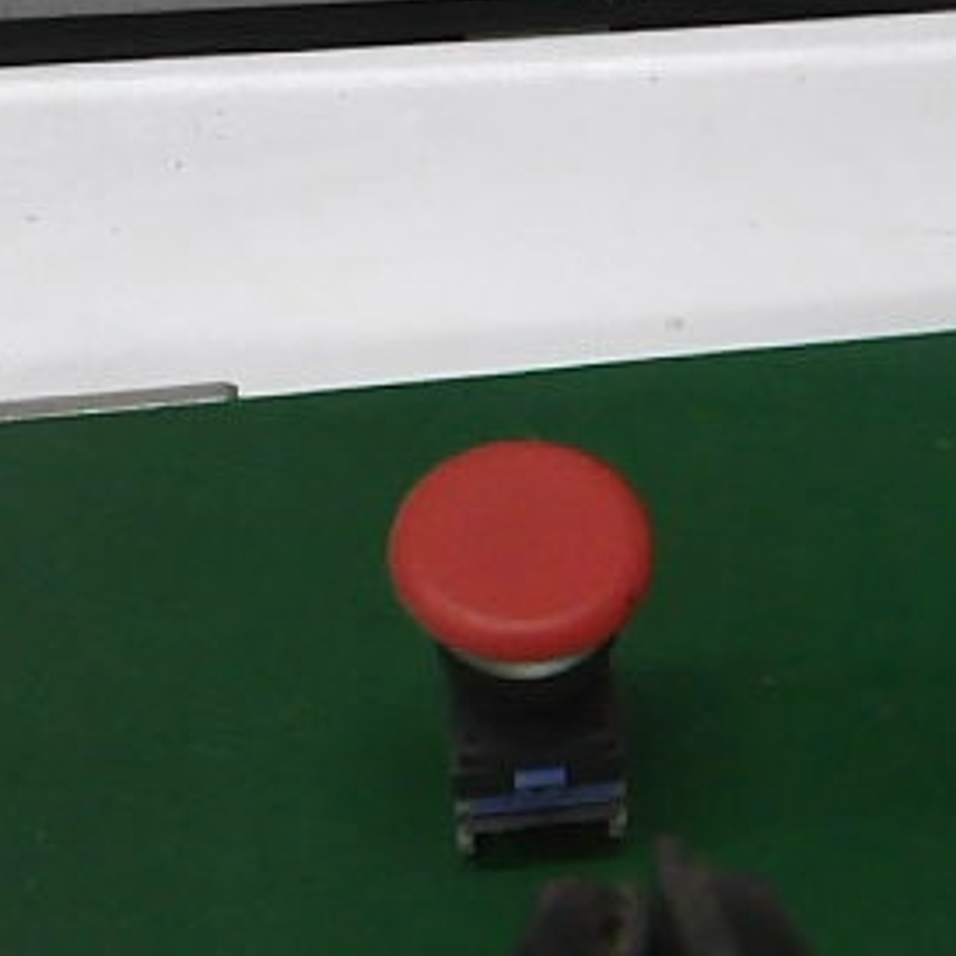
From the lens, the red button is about 10 inches away.
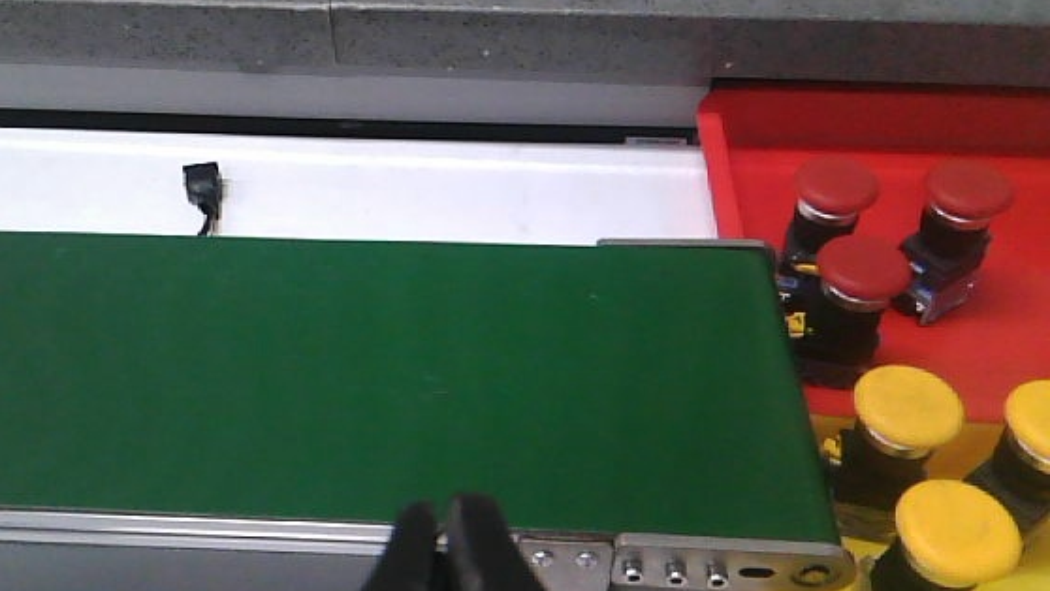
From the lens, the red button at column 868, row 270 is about 15 inches away.
